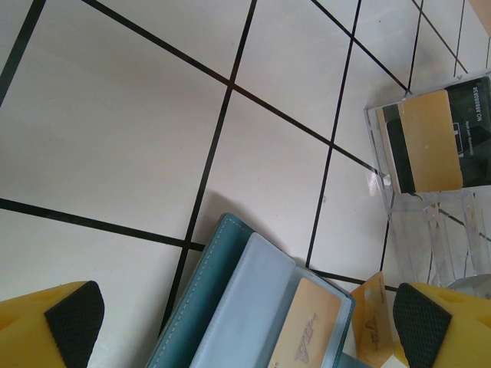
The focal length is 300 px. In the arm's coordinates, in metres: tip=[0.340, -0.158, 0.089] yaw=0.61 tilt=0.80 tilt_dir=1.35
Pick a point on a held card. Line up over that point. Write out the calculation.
Held card: at (374, 322)
Going straight down, the gripper lands at: (154, 256)
Error right in the picture ~ 0.202 m
Error up in the picture ~ -0.081 m
Picture right, in the arm's axes = (cos(yaw), sin(yaw)) = (cos(0.61), sin(0.61)) = (0.820, 0.573)
Picture up, in the arm's axes = (-sin(yaw), cos(yaw)) = (-0.573, 0.820)
Move = error right * picture right + error up * picture up = 0.202 * (0.820, 0.573) + (-0.081) * (-0.573, 0.820) = (0.212, 0.049) m
New position = tip + move = (0.340, -0.158) + (0.212, 0.049) = (0.552, -0.109) m
Length of the move = sqrt(0.212**2 + 0.049**2) = 0.218 m
Already lined up (within 0.02 m)? 0.218 >= 0.02, so no
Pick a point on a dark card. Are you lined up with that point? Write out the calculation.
Dark card: at (472, 115)
Going straight down, the gripper lands at: (154, 256)
Error right in the picture ~ 0.229 m
Error up in the picture ~ 0.097 m
Picture right, in the arm's axes = (cos(yaw), sin(yaw)) = (cos(0.61), sin(0.61)) = (0.820, 0.573)
Picture up, in the arm's axes = (-sin(yaw), cos(yaw)) = (-0.573, 0.820)
Move = error right * picture right + error up * picture up = 0.229 * (0.820, 0.573) + 0.097 * (-0.573, 0.820) = (0.132, 0.211) m
New position = tip + move = (0.340, -0.158) + (0.132, 0.211) = (0.472, 0.053) m
Length of the move = sqrt(0.132**2 + 0.211**2) = 0.249 m
Lined up (within 0.02 m)? 0.249 >= 0.02, so no
